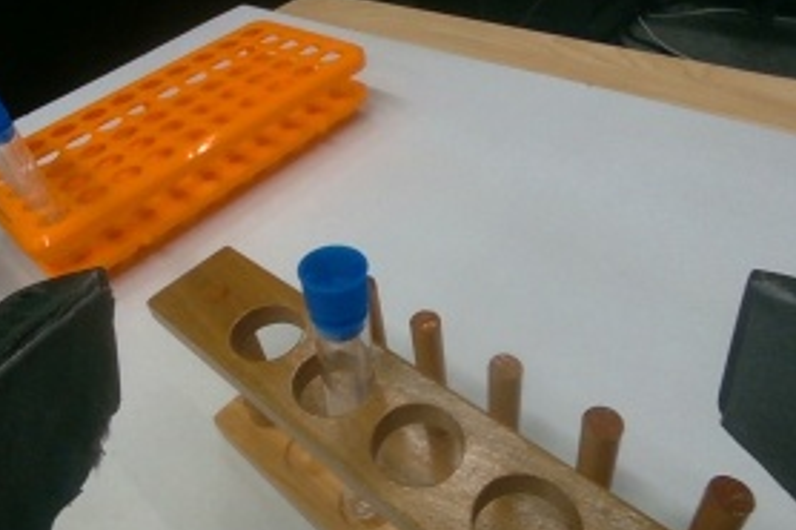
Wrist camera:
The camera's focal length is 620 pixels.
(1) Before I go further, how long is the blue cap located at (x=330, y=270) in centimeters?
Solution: 2.1 cm
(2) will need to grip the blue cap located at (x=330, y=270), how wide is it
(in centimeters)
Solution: 1.4 cm
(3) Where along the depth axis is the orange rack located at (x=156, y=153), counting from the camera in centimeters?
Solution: 36.5 cm
